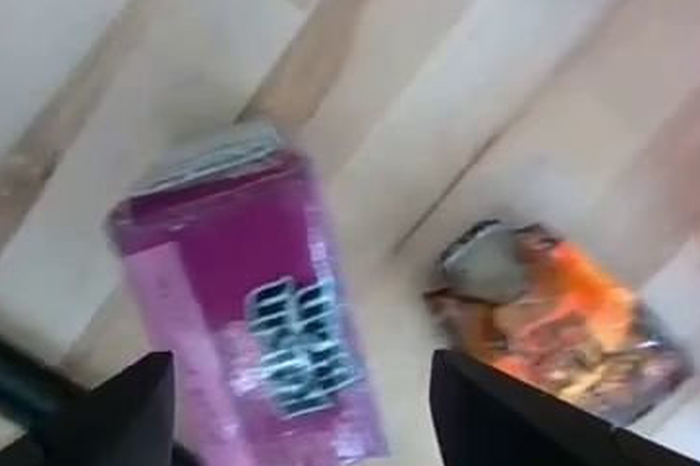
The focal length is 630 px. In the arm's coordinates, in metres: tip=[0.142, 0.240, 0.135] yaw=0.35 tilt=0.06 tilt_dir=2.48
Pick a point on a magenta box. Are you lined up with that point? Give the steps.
Magenta box: pixel (248, 310)
Spot straight below the gripper: (313, 344)
Gap right in the picture ≈ -0.013 m
Gap up in the picture ≈ 0.007 m
Picture right, in the arm's axes = (cos(yaw), sin(yaw)) = (cos(0.35), sin(0.35)) = (0.939, 0.343)
Picture up, in the arm's axes = (-sin(yaw), cos(yaw)) = (-0.343, 0.939)
Move = gap right * picture right + gap up * picture up = -0.013 * (0.939, 0.343) + 0.007 * (-0.343, 0.939) = (-0.015, 0.002) m
Target = tip + move = (0.142, 0.240) + (-0.015, 0.002) = (0.127, 0.242) m
Length of the move = sqrt((-0.015)^2 + 0.002^2) = 0.015 m
Lined up (within 0.02 m)? 0.015 < 0.02, so yes
